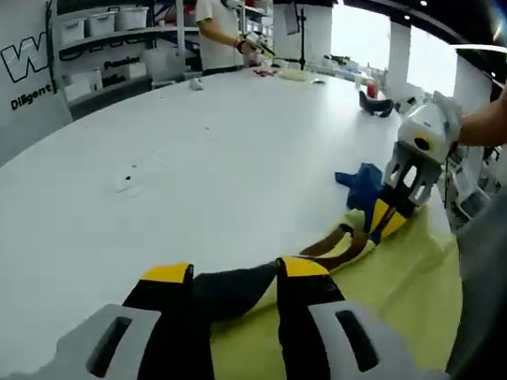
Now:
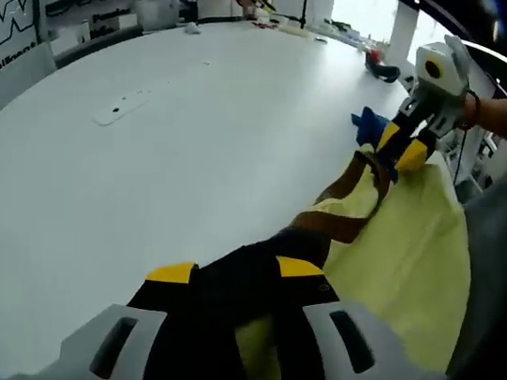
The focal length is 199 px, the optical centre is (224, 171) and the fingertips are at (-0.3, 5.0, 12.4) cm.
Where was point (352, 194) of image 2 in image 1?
[331, 251]
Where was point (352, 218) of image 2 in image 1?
[333, 257]
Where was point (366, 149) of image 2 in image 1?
[354, 215]
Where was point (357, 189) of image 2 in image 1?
[336, 249]
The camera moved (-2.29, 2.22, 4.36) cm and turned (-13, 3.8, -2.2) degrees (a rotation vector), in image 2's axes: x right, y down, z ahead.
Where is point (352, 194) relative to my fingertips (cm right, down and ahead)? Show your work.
Same point in image 1: (331, 251)
Lens distortion: too large to triangulate
Depth by eye ≈ 15.1 cm
Right of the camera ≈ 11.5 cm
Down from the camera ≈ 2.0 cm
Offset = (right, down, depth) - fingertips = (11.5, 2.0, 15.1) - (-0.3, 5.0, 12.4) = (11.8, -3.0, 2.7) cm
Between the fingers? no
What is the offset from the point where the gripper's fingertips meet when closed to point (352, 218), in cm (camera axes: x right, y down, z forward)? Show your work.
Same point in image 1: (333, 257)
Lens distortion: too large to triangulate
Depth by eye ≈ 13.3 cm
Right of the camera ≈ 10.3 cm
Down from the camera ≈ 3.8 cm
Offset = (right, down, depth) - fingertips = (10.3, 3.8, 13.3) - (-0.3, 5.0, 12.4) = (10.6, -1.2, 0.9) cm
Between the fingers? no
